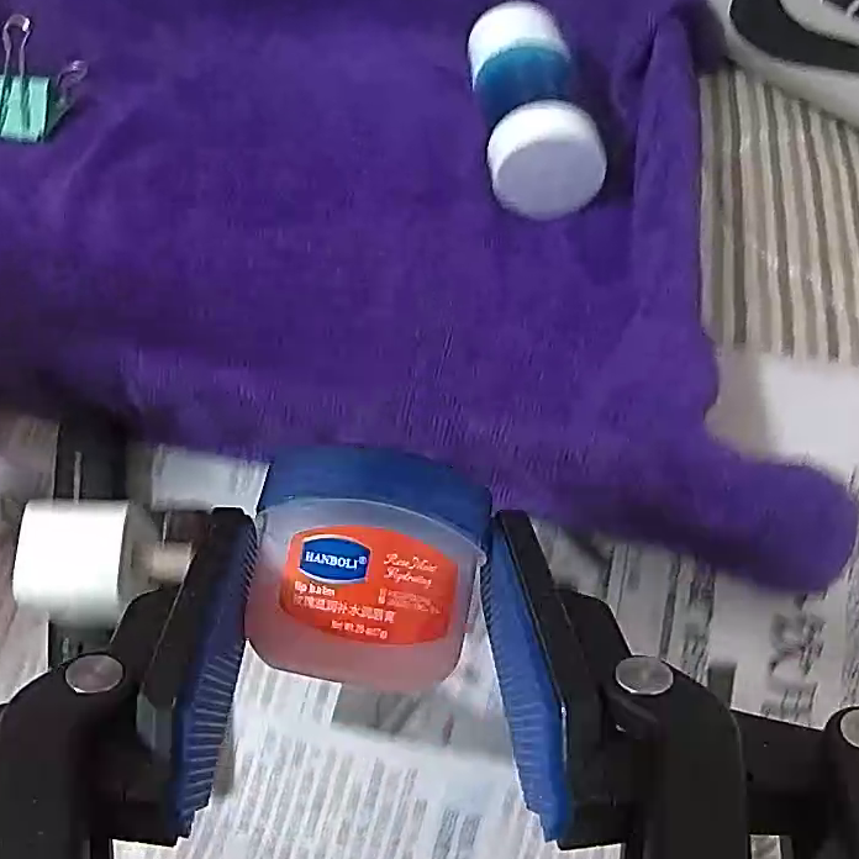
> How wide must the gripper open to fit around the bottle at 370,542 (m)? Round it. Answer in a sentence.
The breadth of the bottle at 370,542 is about 0.03m.
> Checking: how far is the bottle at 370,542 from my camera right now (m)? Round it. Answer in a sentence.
The distance from the camera to the bottle at 370,542 is 0.11m.
